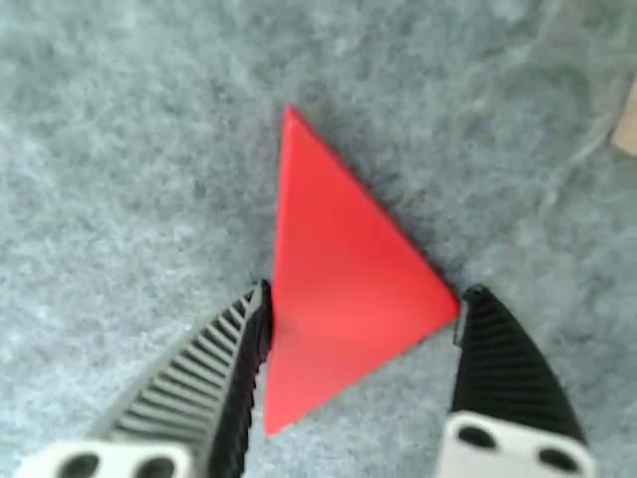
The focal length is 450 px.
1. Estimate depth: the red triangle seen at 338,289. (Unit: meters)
Close to 0.112 m.
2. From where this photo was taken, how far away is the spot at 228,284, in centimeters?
12.0 cm from the camera.
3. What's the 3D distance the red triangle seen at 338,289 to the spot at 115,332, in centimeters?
About 6.5 cm, straight-line.
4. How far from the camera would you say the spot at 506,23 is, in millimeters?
About 85 mm from the camera.
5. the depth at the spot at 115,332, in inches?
Looks like 5.0 in.
